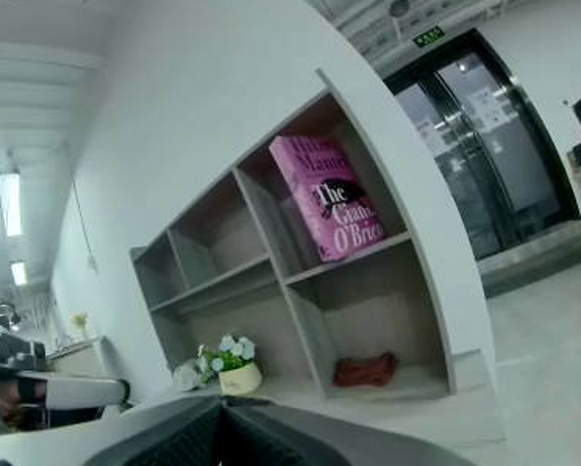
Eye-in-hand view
<question>Say the depth of the spot at [96, 330].</question>
<answer>151.8 cm</answer>
<question>Looking at this photo, what's the depth of the spot at [144, 369]?</question>
<answer>110.0 cm</answer>
<question>Say the depth of the spot at [361, 202].</question>
<answer>49.8 cm</answer>
<question>What distance separates the spot at [178, 132] from the camera?</question>
<answer>78.7 cm</answer>
